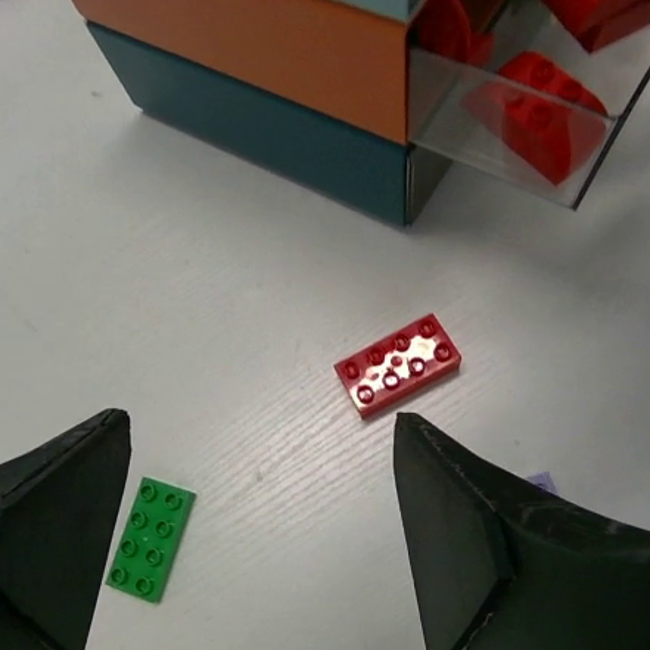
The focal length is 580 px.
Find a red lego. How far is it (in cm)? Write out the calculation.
Position in the image: (410, 360)
Edges: (350, 391), (449, 339)
Size in pixels = √((449 − 350)² + (391 − 339)²) = 112 px
Actual size ≈ 6.2 cm
Distance from the camera = focal length × actual size ÷ size in pixels = 580 × 6.2 ÷ 112 = 32.1 cm
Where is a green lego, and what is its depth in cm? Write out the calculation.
Position in the image: (140, 568)
Edges: (131, 595), (170, 485)
Size in pixels = √((170 − 131)² + (595 − 485)²) = 117 px
Actual size ≈ 6.4 cm
Distance from the camera = focal length × actual size ÷ size in pixels = 580 × 6.4 ÷ 117 = 31.7 cm
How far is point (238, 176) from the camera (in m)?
0.405
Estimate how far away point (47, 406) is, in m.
0.380
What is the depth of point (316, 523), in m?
0.323
